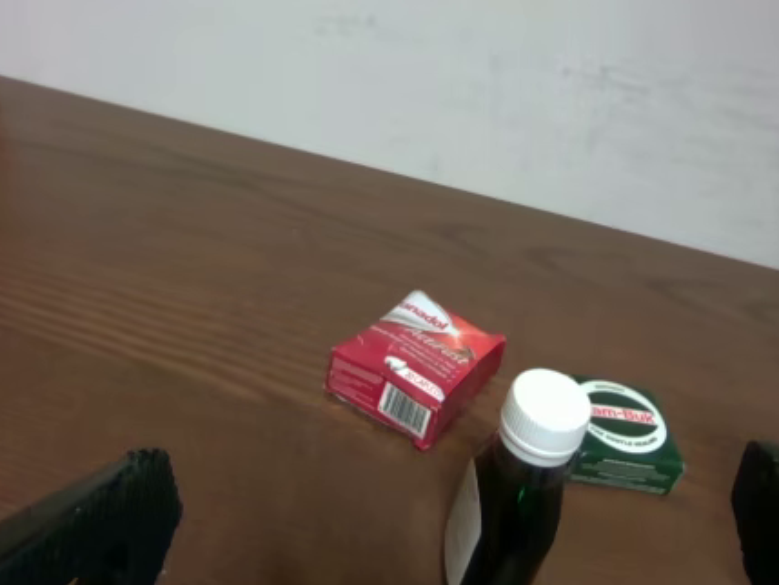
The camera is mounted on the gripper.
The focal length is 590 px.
Question: Would the green packet @ (629,458) lead if the green packet @ (629,458) and the bottle @ (503,513) got reeled in toward the camera together?
Answer: no

Question: A person faces the camera. To push the bottle @ (503,513) toward the green packet @ (629,458), which way should they slide it, their left or right?
Answer: left

Question: Would a camera move just long enough to touch the green packet @ (629,458) be too short to touch the bottle @ (503,513)?
Answer: no

Question: If this photo were rotated 180 degrees, would the green packet @ (629,458) end up left of centre?
Answer: yes

